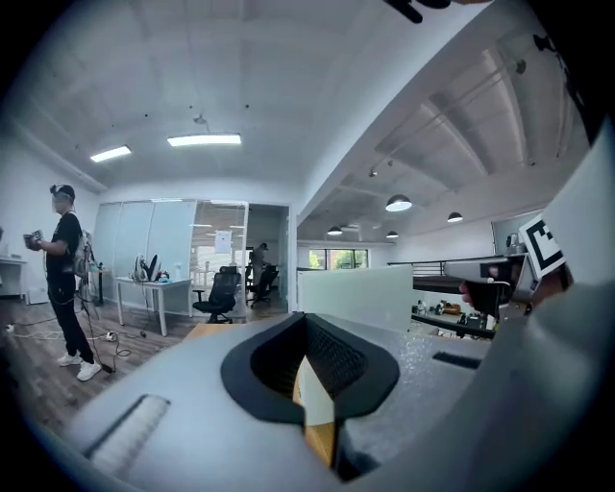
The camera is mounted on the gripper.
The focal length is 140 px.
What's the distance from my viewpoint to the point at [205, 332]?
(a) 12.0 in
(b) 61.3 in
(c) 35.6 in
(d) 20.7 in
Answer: d
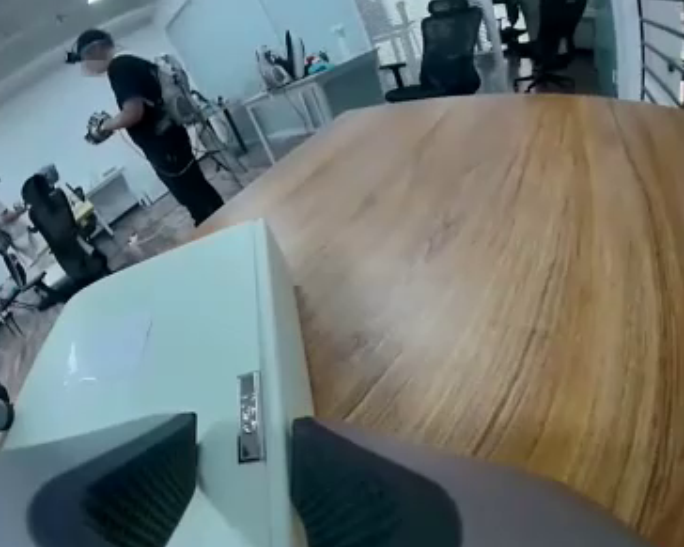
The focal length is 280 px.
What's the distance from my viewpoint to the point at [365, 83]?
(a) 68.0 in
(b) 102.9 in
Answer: b
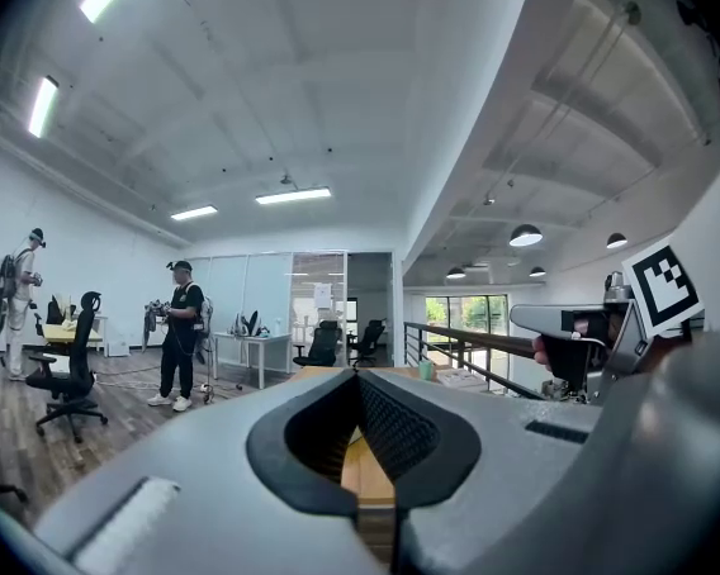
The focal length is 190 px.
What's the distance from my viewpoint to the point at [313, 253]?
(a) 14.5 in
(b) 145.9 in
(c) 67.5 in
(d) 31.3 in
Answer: b
